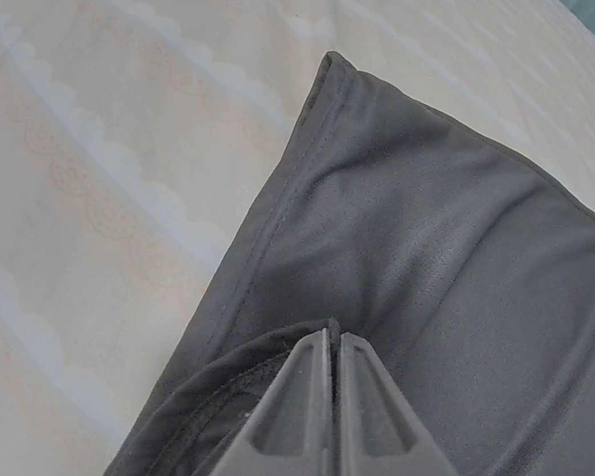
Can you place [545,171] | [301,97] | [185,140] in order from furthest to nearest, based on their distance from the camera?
1. [545,171]
2. [301,97]
3. [185,140]

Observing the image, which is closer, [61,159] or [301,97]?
[61,159]

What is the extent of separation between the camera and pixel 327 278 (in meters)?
0.125

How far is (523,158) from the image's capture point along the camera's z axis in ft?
0.588

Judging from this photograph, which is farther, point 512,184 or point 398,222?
point 512,184

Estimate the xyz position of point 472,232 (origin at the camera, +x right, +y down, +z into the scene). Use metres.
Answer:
(0.095, 0.000, 0.146)

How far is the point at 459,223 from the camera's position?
146mm

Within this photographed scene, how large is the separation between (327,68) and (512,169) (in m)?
0.147

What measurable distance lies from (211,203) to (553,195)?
24.5 cm

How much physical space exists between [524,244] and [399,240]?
10.2cm

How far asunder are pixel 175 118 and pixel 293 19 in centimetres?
11.9

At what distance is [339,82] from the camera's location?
141 millimetres

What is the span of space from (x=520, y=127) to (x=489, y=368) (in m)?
0.211

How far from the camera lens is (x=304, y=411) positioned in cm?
6.3

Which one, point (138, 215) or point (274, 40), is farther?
point (274, 40)

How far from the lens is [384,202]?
0.461 ft

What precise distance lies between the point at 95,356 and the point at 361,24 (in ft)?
0.885

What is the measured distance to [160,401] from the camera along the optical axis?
0.333 ft

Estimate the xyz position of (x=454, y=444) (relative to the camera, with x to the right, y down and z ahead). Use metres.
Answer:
(0.069, 0.099, 0.114)

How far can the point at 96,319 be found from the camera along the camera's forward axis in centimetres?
10.7

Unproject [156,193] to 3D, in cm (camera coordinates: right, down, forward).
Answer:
(-6.3, -1.8, 12.6)

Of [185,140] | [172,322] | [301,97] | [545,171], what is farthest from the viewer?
[545,171]

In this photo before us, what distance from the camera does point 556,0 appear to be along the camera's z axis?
1.747ft
